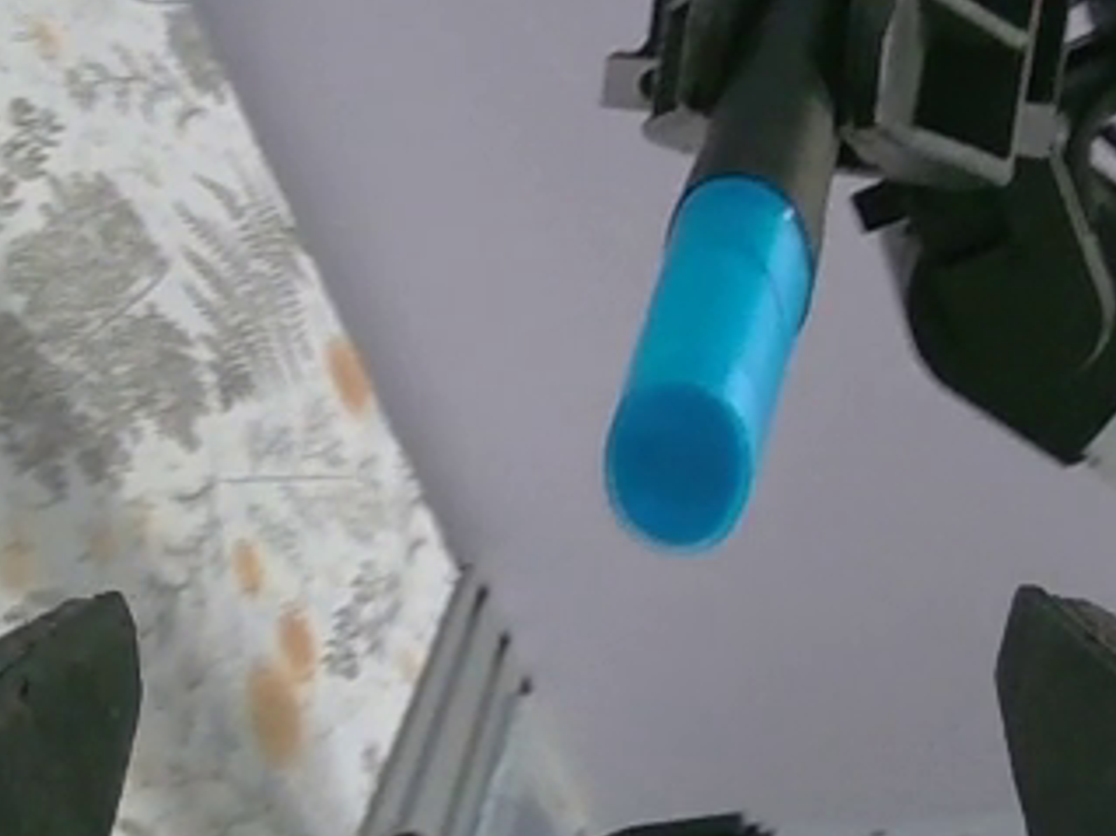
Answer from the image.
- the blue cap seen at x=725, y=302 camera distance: 6in
